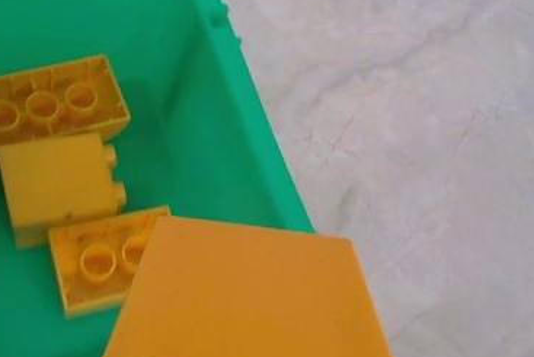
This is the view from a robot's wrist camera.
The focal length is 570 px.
Operator: Could you estimate how far the orange lego located at <67, 98> is from the camera? Measure in inches.
Robot: 9.2
Operator: gripper aperture needed for the yellow brick located at <57, 178>? Measure in inches.
Robot: 1.5
Operator: Tell me how far it is between the yellow brick located at <57, 178> and the orange lego located at <67, 98>. Measure in inches.
Robot: 1.6
Operator: How far into the scene is the yellow brick located at <57, 178>, counting from the camera? Measure in inches.
Robot: 8.3
